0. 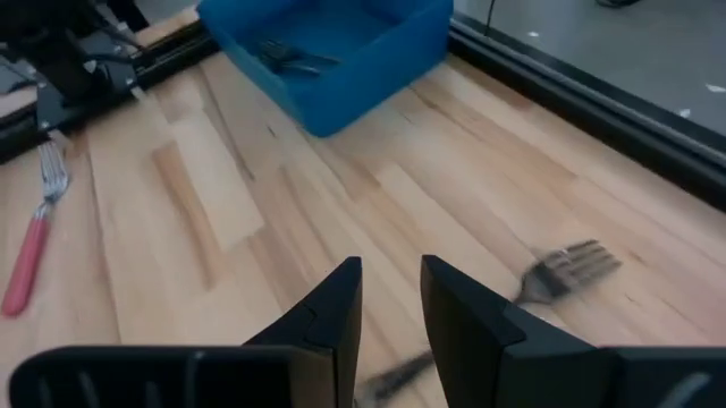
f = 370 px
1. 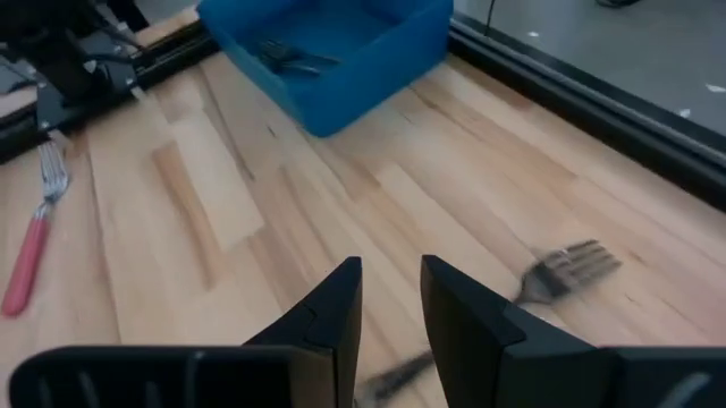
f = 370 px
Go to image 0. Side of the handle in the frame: left.
